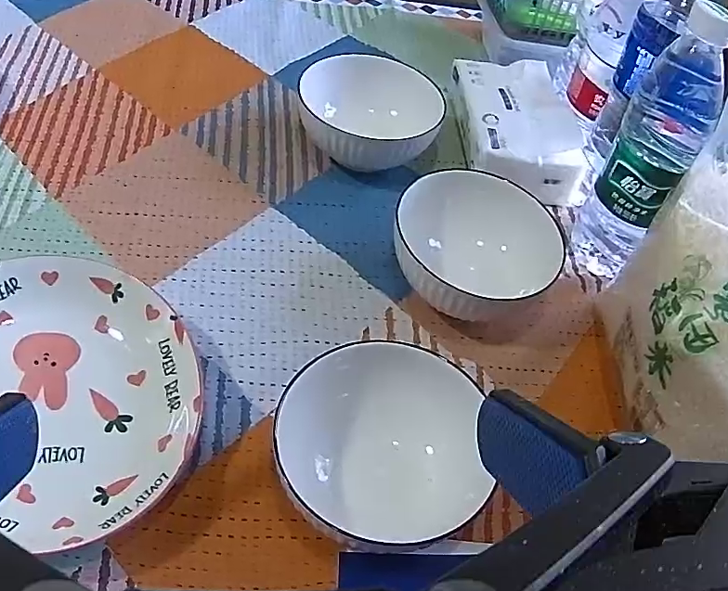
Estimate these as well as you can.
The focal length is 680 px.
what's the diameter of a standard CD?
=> A standard CD is 120 mm across.
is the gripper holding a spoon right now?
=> No, no spoon in it.
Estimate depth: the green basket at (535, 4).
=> 62.6 centimeters.
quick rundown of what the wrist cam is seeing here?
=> A table with a colorful patchwork-style cloth, holding three white bowls with dark rims and a plate decorated with carrots and hearts. Along the right side are a white tissue pack, some plastic bottles and a clear bag of what looks like rice. The gripper's jaws with blue pads show at the lower edges.
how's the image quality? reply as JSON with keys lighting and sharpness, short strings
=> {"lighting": "bright, with small reflections on the glazed dishes", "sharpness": "somewhat soft but objects are readable"}
